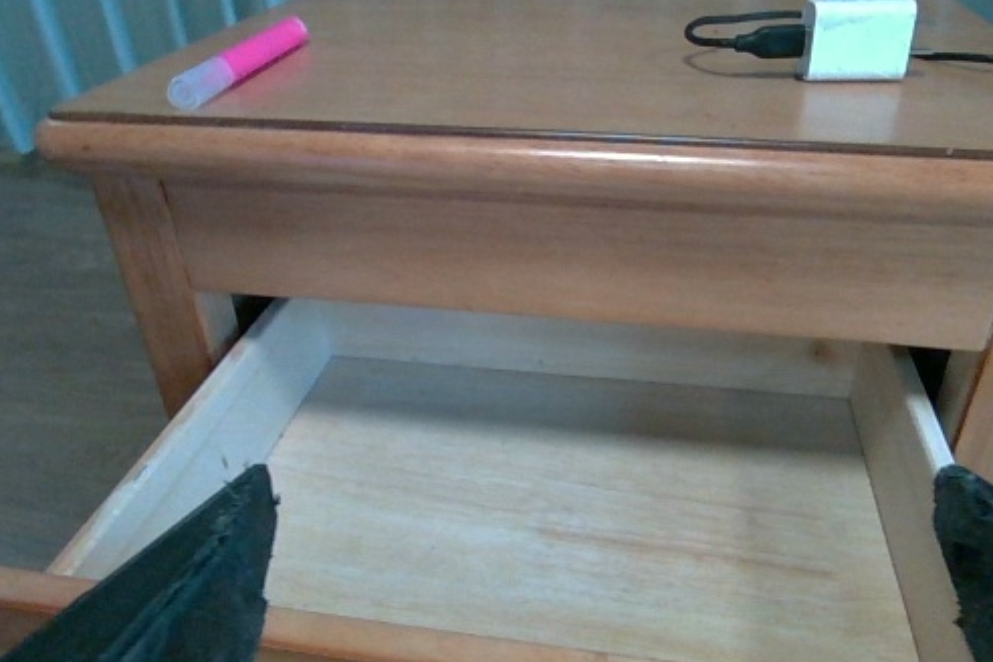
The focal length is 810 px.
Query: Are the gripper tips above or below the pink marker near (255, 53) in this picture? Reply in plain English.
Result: The gripper tips appear below the pink marker near (255, 53) in the picture.
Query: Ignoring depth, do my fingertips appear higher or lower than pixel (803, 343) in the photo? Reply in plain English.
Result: The fingertips are lower in the photo.
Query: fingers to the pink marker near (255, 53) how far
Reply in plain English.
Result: The pink marker near (255, 53) sits 37.2 cm from the gripper's fingertips.
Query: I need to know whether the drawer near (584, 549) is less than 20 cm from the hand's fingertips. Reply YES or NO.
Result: NO
